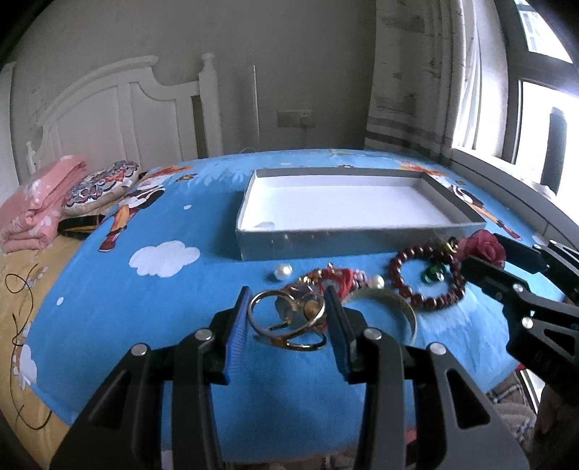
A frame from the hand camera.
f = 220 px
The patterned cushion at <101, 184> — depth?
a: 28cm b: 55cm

b

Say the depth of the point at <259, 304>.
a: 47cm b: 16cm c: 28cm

b

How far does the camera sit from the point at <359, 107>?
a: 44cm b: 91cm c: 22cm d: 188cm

b

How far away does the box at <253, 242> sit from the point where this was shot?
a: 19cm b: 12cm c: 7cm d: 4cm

a

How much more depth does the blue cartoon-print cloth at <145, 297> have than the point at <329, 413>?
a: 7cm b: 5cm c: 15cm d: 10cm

a

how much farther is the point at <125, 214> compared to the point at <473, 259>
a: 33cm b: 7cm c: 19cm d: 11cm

c

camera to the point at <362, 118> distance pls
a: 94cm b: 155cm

a

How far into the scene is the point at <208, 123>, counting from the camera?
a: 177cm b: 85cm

b

